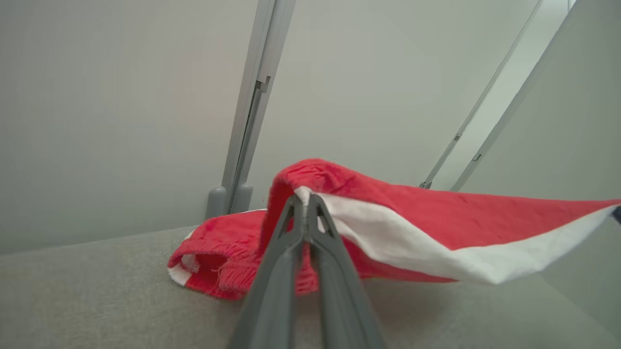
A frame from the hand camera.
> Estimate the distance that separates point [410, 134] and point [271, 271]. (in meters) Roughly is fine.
0.90 meters
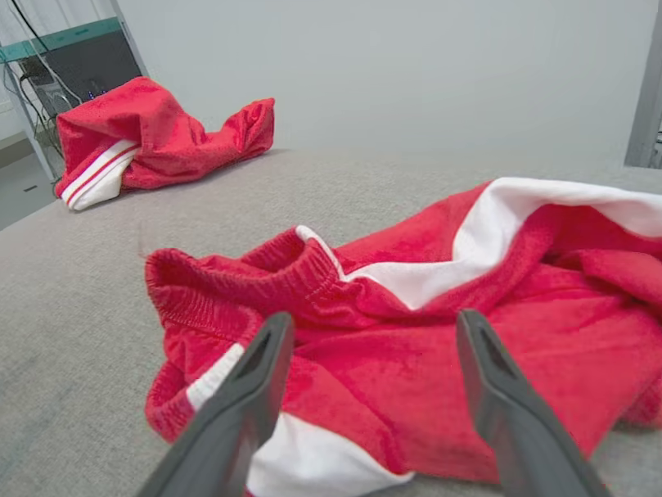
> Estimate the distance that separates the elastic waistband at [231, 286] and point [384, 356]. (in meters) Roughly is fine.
0.07 meters
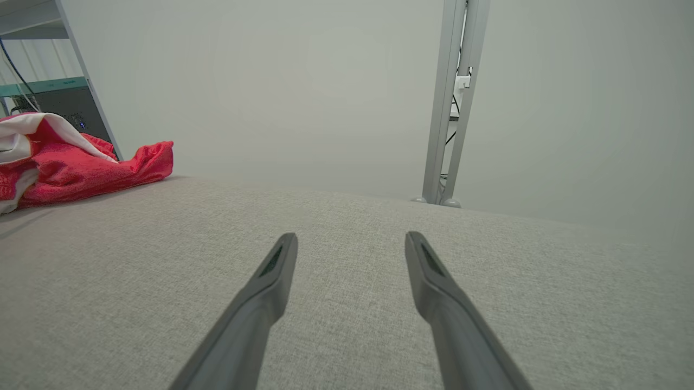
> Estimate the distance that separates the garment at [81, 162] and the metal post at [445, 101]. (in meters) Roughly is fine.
0.55 meters
